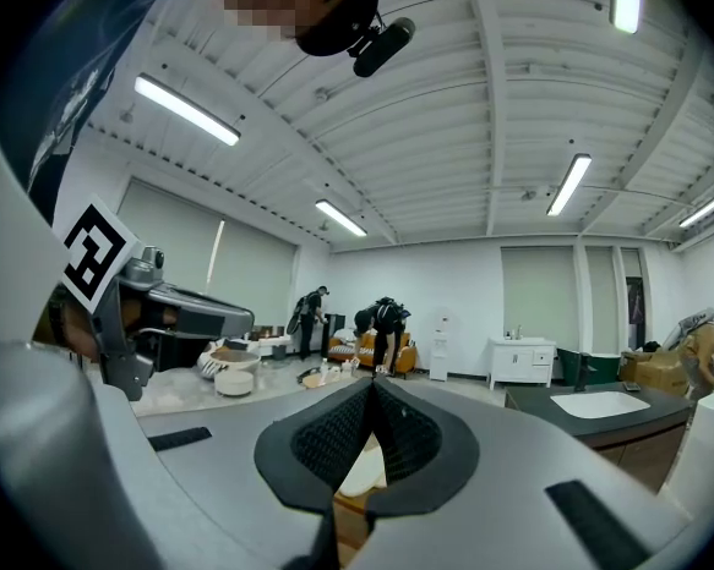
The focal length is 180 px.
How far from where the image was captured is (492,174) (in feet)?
5.322

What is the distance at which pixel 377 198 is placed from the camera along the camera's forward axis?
107.42 inches

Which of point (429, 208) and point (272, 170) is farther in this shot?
point (429, 208)

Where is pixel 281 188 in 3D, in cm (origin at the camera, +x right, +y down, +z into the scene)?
(-121.8, -151.7, 268.1)

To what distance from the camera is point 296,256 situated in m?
4.216

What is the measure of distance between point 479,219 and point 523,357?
240.1 centimetres

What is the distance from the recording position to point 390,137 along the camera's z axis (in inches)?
62.87

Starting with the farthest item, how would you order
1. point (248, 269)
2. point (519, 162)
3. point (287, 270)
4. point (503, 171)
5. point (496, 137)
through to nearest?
1. point (287, 270)
2. point (248, 269)
3. point (503, 171)
4. point (519, 162)
5. point (496, 137)

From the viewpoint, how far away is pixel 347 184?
7.883 ft

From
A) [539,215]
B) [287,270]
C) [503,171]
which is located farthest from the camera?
[287,270]

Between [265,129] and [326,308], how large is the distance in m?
3.911

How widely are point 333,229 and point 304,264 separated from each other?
106.7 centimetres

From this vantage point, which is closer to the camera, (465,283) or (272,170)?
(272,170)

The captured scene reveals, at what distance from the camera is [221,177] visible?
92.43 inches

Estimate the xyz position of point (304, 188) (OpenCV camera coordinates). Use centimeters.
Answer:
(-82.5, -147.6, 265.5)

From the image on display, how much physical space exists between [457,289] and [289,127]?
11.421 feet

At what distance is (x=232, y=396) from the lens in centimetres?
170.6

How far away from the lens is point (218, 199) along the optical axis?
8.678ft

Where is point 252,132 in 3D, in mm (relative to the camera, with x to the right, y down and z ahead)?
(-1177, -1673, 1592)

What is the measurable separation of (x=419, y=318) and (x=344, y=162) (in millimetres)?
2927

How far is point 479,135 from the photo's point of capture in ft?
4.262

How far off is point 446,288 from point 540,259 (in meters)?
1.905

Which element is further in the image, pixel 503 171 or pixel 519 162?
pixel 503 171
